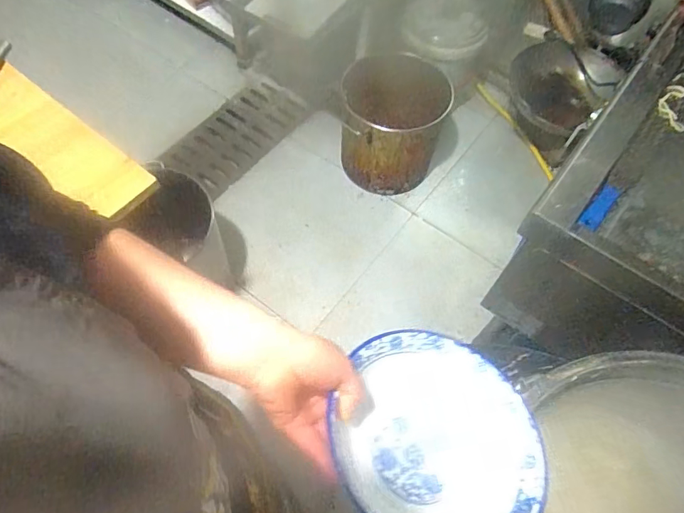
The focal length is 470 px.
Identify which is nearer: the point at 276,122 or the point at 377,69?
the point at 377,69

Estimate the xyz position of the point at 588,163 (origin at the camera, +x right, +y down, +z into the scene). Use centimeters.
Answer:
(43.1, -16.2, 82.2)

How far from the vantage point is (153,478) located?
215 mm

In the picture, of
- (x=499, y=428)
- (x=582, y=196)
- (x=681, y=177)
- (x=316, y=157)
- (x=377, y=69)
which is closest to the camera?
(x=499, y=428)

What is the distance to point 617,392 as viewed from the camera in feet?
2.570

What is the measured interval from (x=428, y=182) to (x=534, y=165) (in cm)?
40.7

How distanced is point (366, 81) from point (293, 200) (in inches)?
18.00

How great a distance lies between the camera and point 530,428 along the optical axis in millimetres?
454

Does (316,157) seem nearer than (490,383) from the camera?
No

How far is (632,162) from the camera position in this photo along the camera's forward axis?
871mm

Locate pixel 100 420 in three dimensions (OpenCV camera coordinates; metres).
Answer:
(-0.104, 0.071, 0.203)

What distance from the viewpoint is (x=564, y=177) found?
787 mm

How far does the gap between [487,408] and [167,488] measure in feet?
1.123

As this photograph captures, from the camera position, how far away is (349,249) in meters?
1.587

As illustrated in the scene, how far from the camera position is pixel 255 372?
0.389 m

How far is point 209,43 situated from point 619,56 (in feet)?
5.163

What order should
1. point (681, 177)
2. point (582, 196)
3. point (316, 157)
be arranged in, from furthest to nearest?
point (316, 157) → point (681, 177) → point (582, 196)

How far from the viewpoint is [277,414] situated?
1.292 ft

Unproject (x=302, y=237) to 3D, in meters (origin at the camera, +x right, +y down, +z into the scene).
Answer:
(-0.128, -0.062, 1.532)

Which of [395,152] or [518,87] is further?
[518,87]

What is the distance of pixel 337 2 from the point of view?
1448mm

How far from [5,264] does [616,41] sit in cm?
205.5

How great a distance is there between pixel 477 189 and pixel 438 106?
45.0 centimetres
